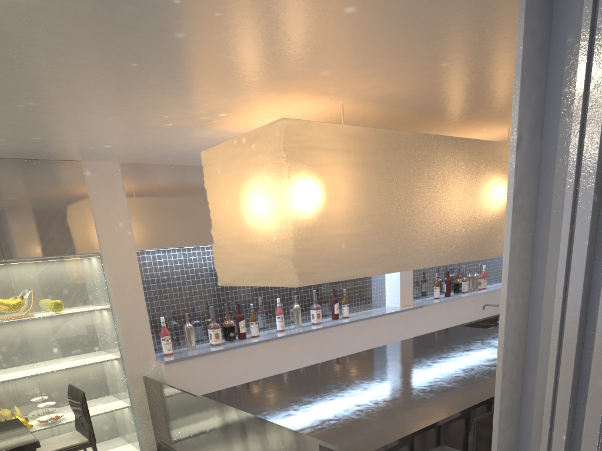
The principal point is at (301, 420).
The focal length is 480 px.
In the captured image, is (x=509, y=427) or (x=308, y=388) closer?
(x=509, y=427)

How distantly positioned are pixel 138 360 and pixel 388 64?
1.52 metres

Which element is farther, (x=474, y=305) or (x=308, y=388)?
(x=474, y=305)

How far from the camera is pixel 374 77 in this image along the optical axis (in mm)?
1173

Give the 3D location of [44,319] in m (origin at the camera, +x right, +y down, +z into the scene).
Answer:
(-1.00, -0.39, 1.88)

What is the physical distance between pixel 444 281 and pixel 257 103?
263cm

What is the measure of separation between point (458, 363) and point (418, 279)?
1724 millimetres

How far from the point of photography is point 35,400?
1.92m

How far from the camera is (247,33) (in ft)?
2.88

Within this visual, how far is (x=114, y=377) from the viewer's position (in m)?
2.10

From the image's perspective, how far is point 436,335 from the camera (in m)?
2.47

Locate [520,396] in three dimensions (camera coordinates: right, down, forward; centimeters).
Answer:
(37, -4, 81)

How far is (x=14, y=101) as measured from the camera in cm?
113

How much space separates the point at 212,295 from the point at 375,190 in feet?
3.94

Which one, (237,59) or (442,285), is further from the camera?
(442,285)

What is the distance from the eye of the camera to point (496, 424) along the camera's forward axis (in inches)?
31.0

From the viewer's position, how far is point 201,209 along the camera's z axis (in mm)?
2194

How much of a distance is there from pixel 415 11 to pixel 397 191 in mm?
692

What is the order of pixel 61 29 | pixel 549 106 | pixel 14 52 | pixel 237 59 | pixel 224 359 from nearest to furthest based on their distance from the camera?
pixel 549 106 → pixel 61 29 → pixel 14 52 → pixel 237 59 → pixel 224 359

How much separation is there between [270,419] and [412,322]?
2010 millimetres

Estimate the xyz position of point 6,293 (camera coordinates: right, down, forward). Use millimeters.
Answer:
(-1088, -465, 1785)

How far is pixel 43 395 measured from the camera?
6.36 ft

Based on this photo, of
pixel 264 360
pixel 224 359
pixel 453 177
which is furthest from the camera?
pixel 264 360
